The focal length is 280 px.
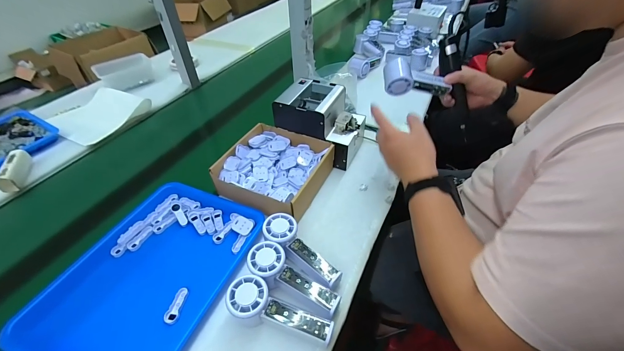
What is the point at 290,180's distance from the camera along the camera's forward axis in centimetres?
56.4

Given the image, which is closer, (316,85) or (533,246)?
(533,246)

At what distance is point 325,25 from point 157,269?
2.530 metres

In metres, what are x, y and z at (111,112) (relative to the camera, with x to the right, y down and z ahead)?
(-0.583, -0.185, 0.805)

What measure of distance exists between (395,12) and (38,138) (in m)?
1.616

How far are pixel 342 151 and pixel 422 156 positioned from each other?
20.0 centimetres

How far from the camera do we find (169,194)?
0.582m

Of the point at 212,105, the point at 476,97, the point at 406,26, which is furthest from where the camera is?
the point at 406,26

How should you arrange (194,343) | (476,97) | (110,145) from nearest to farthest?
(194,343) < (476,97) < (110,145)

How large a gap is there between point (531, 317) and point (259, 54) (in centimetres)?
122.1

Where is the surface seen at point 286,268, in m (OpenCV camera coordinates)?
(-0.040, 0.144, 0.429)

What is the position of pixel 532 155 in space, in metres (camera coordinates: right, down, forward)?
(0.246, -0.022, 0.308)

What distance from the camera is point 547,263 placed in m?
0.254

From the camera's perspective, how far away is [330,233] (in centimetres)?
51.6

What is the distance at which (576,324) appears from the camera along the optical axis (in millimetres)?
242

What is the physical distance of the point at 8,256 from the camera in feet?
2.109

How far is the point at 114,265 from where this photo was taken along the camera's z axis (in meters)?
0.484

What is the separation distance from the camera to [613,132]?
0.231 m

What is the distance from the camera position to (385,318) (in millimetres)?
895

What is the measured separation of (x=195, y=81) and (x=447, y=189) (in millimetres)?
885

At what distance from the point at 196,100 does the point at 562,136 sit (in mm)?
1011

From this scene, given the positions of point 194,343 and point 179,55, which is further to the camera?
point 179,55

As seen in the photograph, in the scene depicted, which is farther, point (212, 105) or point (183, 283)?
point (212, 105)
